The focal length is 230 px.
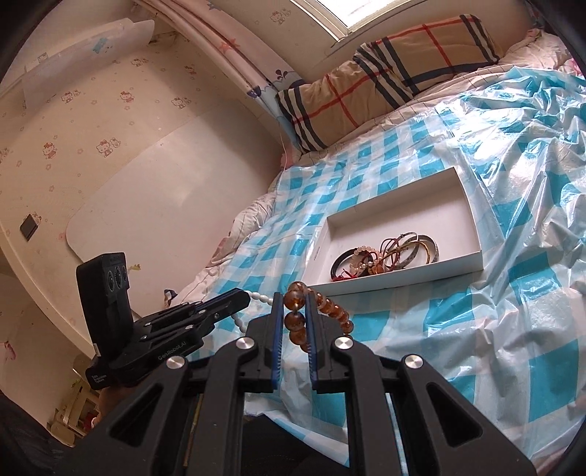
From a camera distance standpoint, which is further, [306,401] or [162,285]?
[162,285]

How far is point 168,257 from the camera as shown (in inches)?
33.38

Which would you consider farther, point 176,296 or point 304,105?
point 304,105

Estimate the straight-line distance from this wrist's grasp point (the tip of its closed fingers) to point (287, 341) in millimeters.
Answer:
198

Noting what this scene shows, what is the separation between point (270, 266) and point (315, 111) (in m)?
0.830

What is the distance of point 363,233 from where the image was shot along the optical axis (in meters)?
0.412

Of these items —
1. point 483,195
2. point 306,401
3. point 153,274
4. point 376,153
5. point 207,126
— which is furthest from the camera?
point 207,126

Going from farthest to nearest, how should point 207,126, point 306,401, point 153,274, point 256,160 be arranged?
point 256,160
point 207,126
point 153,274
point 306,401

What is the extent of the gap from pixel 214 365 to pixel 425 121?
31.33 inches

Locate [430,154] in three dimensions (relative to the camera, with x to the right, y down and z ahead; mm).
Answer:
(312, -208, 417)

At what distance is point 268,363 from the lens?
0.073 m

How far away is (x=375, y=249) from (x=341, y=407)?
0.261 metres

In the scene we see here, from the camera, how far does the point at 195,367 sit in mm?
68

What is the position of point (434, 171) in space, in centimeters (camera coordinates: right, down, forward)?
(27.7, -14.7, 36.7)

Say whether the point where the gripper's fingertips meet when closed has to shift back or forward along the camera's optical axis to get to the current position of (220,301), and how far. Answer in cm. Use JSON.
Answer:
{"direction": "forward", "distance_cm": 6.9}

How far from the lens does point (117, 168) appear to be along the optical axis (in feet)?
2.426

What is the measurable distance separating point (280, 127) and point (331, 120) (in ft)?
1.055

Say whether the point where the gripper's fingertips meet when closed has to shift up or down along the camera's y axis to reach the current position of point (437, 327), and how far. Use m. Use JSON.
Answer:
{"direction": "down", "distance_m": 0.045}

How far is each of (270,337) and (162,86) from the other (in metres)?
1.518

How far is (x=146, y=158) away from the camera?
0.842m

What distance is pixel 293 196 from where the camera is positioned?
90.2cm

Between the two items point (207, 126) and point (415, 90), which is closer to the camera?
point (415, 90)

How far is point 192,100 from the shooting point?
1.055m

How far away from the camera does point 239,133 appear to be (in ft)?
4.053

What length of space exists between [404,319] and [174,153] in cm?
115.7

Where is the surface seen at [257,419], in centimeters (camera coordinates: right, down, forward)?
(-4.7, 22.0, 22.0)

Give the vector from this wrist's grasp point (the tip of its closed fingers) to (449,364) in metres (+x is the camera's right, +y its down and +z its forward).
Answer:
(0.137, 0.069, 0.015)
